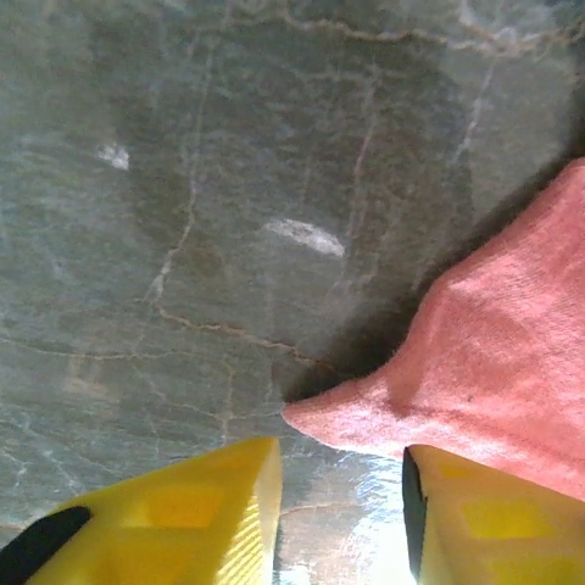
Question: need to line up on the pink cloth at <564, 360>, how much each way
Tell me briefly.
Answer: Correction is 4 centimetres to the right and 2 centimetres up.

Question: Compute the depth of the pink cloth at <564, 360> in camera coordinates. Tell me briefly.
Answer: I'd say 9 centimetres.

